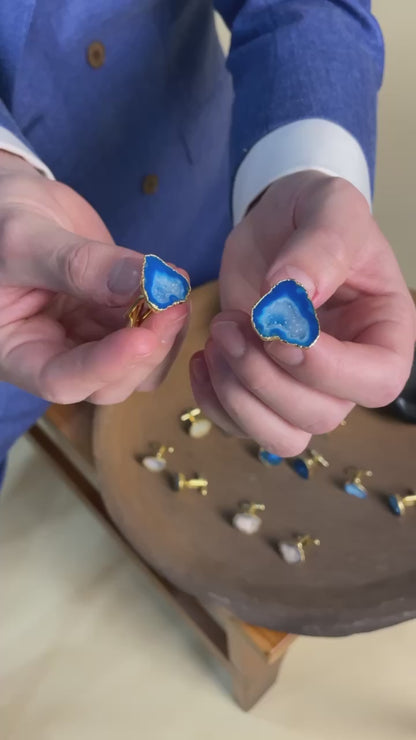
- depth of the spot at (117, 57)
Tell me briefly.
- Roughly 60.1 cm from the viewpoint.
- So is the wooden stand further from the camera than 200 cm, would you say? Yes or no?
- no
- Please tell me whether the sparkling druzy crystal at (286, 315) or the white shirt cuff at (298, 158) is farther from the camera. Tell me briefly.
- The white shirt cuff is more distant.
- How far does the spot at (120, 572) lie from the point of view of this shot? Tell me briefly.
- Estimated at 86.8 cm.
- What's the depth to the spot at (8, 293)? Tell me briefly.
- 48.5 cm or so.
- Give me the depth of the spot at (330, 412). Tell me briefly.
- Its depth is about 48.0 cm.
- how far the sparkling druzy crystal at (286, 315) from the wooden stand at (206, 620)
Tell me briefly.
- I get 35.3 cm.
